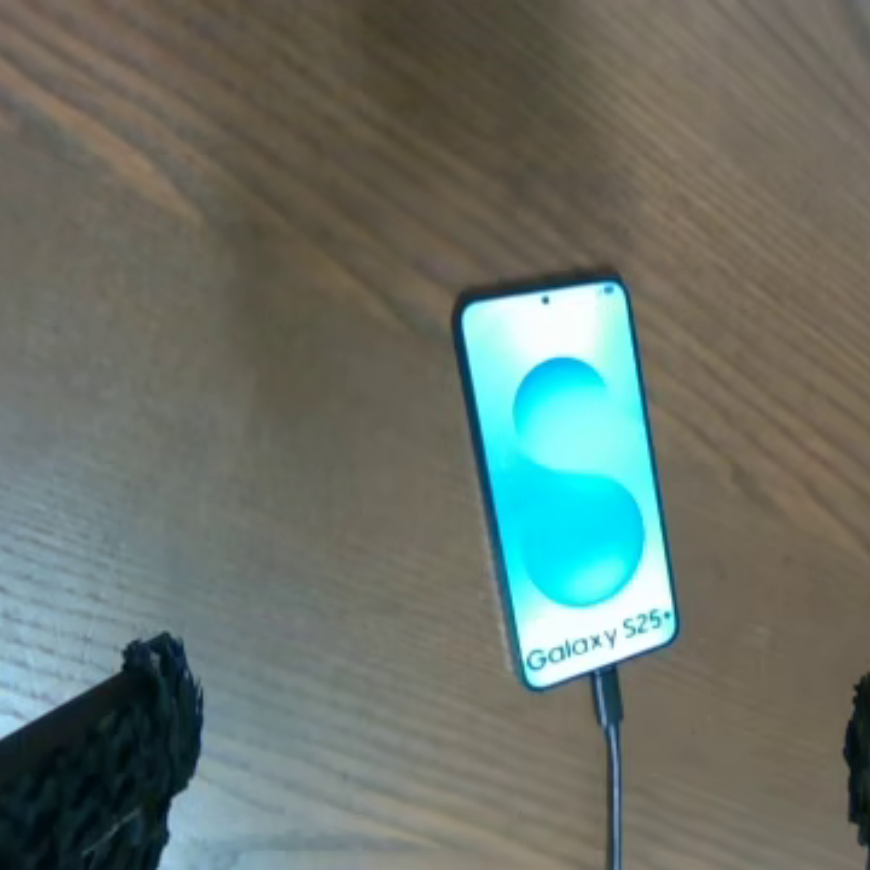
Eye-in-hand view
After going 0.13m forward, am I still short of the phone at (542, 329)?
yes

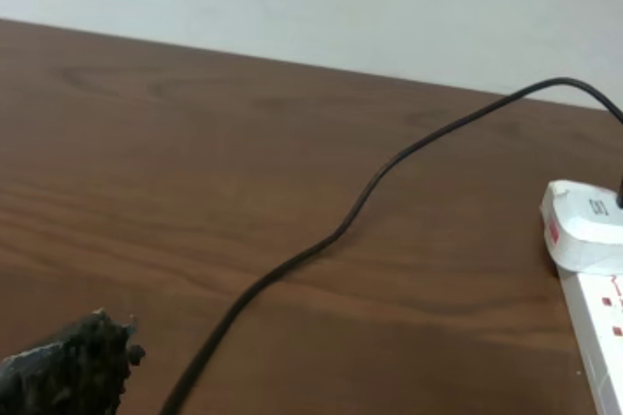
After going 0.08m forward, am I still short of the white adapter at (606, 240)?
yes

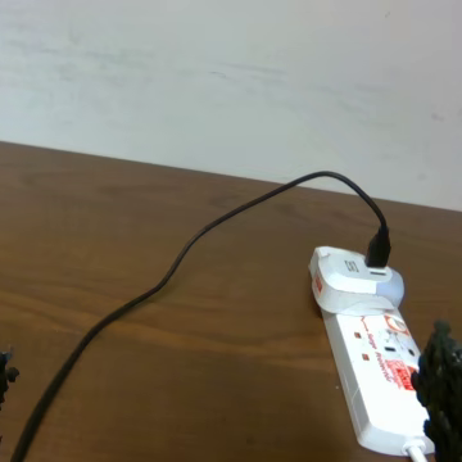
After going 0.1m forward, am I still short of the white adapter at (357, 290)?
yes

